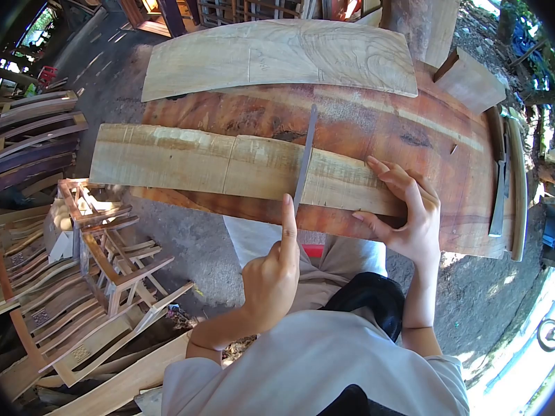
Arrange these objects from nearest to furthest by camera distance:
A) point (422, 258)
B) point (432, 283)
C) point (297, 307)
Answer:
point (422, 258) < point (432, 283) < point (297, 307)

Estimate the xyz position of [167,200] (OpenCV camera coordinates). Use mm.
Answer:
(-180, -14, 316)

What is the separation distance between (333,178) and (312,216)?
60 mm

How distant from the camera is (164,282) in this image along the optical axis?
4.194 ft

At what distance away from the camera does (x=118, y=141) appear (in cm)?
30.4

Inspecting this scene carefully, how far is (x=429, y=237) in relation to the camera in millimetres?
204

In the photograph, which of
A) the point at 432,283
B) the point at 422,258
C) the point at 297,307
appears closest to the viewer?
the point at 422,258

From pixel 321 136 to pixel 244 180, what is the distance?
0.121 meters

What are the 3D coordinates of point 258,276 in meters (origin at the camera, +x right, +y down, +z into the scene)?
(-0.021, 0.076, 0.228)

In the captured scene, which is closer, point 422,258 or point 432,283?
point 422,258

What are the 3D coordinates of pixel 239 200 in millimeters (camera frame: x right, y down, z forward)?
(-54, -10, 297)

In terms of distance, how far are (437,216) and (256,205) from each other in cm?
24.1

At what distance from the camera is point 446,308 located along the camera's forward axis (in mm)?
959

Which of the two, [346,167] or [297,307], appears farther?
[297,307]

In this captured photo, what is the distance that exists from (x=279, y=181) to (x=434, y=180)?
0.235m

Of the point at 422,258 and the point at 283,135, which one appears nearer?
the point at 422,258

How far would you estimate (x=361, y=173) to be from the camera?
249mm

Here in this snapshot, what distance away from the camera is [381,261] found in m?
0.467

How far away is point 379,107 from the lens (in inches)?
10.42

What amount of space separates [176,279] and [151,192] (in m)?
1.183

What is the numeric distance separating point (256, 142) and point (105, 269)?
0.868 metres

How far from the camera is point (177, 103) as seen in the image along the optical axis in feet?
1.016

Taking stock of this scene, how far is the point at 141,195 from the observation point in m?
0.324
